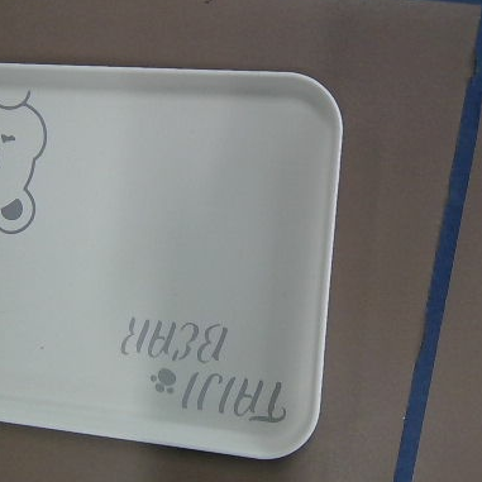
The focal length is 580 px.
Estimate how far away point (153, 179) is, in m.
0.355
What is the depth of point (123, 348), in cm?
36.3
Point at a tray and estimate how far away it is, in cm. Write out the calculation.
Pixel: (92, 246)
Opposite edges: (87, 433), (101, 67)
Apparent size = √((101 - 87)² + (433 - 67)²) = 366 px
Real size ≈ 22.5 cm
Distance from the camera = focal length × real size / apparent size = 580 × 22.5 / 366 = 35.7 cm
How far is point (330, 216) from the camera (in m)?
0.335
